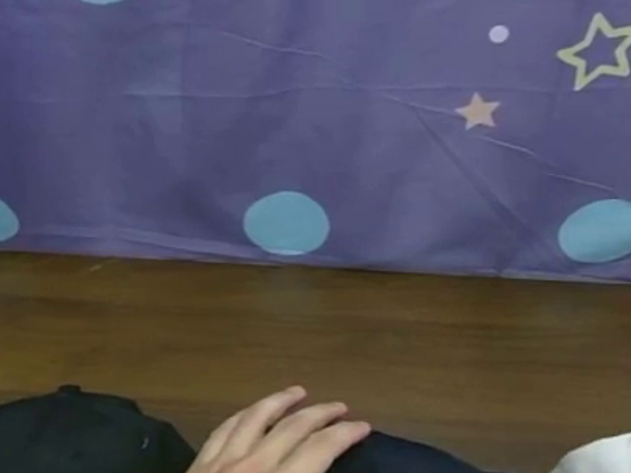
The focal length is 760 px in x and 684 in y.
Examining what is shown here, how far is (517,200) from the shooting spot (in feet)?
2.37

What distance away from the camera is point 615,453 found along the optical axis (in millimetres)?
425

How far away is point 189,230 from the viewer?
0.77 metres

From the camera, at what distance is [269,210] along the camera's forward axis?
0.75 m

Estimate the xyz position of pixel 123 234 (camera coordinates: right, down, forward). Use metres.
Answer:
(-0.200, -0.001, 0.782)

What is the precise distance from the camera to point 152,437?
0.48 meters

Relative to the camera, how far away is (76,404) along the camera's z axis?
1.550 ft

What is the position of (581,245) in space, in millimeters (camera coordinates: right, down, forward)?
(262, 11, 766)

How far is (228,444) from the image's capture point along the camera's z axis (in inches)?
16.47

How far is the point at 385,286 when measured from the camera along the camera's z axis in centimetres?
78.2

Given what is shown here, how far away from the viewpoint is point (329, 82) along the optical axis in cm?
65.7

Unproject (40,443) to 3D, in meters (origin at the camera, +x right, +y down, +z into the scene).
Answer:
(-0.165, 0.137, 0.438)
